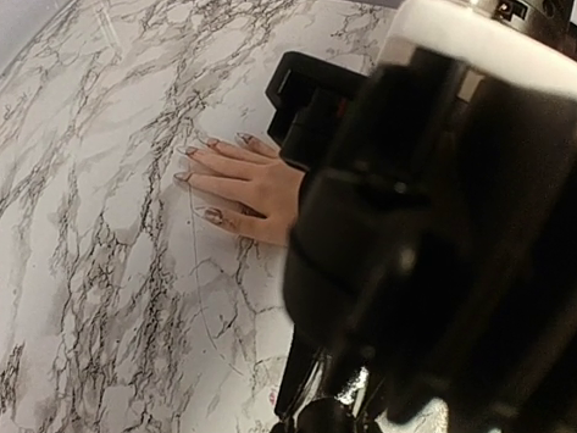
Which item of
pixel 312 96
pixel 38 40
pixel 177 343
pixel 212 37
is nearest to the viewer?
pixel 312 96

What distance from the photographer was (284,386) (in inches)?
4.66

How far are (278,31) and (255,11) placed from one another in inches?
2.48

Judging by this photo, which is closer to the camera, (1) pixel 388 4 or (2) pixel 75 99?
(2) pixel 75 99

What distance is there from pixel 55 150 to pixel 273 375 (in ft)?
1.166

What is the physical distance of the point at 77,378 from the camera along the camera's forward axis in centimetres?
30.5

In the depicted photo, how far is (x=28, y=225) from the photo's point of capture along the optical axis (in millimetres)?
384

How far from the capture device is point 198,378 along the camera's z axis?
30.2cm

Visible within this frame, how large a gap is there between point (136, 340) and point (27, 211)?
0.676ft

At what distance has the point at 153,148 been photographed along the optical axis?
1.372 ft

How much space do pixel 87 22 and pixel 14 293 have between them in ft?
1.468

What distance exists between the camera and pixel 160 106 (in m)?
0.448

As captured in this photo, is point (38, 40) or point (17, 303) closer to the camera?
point (17, 303)

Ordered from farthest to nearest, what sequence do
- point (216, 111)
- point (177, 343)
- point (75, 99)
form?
point (75, 99)
point (216, 111)
point (177, 343)

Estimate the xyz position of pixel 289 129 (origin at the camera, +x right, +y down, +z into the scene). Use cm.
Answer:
(0.0, -2.3, 10.8)

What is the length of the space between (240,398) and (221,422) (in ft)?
0.081

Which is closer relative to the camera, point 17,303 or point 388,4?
point 17,303

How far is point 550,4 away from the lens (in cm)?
9.8

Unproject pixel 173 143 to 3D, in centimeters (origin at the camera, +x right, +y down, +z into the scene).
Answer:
(-12.1, -7.7, 41.9)

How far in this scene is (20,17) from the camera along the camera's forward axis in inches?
21.71

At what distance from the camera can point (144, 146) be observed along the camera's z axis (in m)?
0.420

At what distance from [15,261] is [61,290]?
0.250 feet

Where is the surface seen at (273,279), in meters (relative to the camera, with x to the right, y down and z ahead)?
(-0.012, 0.052, 0.337)
